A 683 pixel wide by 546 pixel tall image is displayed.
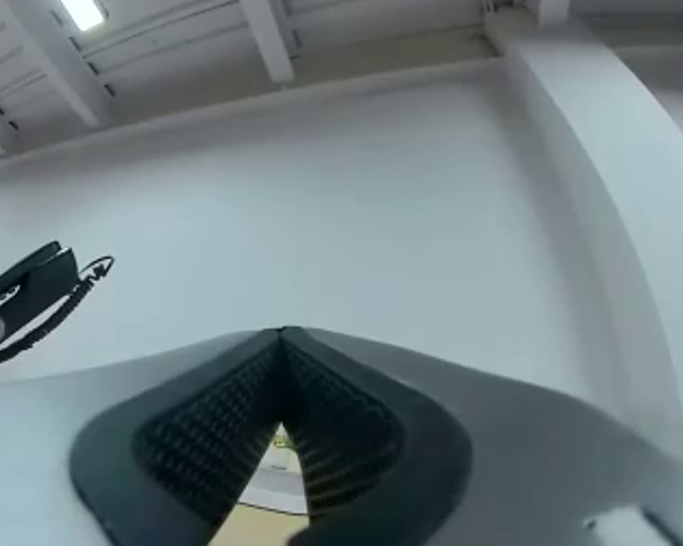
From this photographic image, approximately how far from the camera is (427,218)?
1.38m

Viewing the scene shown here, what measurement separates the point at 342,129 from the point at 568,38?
1.35 meters

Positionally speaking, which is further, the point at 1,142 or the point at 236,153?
the point at 1,142

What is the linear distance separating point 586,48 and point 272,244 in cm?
185.4

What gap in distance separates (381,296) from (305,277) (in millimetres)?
320

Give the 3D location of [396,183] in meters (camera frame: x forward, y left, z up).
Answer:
(1.463, -0.260, 0.395)

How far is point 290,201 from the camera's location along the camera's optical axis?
1.54m

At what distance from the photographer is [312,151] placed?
1.63 meters

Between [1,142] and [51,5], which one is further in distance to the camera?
[1,142]

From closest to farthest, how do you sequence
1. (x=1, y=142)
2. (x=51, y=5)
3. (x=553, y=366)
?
(x=553, y=366), (x=51, y=5), (x=1, y=142)

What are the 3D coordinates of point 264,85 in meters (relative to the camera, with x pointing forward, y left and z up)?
(1.791, 0.473, 1.163)

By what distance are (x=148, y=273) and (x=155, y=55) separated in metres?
1.59

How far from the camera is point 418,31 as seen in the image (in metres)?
1.71

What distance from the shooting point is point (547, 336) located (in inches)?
43.98

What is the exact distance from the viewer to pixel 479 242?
51.01 inches

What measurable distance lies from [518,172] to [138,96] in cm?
272.8

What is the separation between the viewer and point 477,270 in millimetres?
1258

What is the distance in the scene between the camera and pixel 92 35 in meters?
1.52

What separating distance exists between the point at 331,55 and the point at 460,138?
39.50 inches

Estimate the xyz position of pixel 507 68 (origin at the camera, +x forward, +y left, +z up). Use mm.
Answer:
(1533, -983, 1067)

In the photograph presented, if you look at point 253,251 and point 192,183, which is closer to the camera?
point 253,251

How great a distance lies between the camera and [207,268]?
148.5cm

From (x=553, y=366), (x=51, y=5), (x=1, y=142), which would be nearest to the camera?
(x=553, y=366)
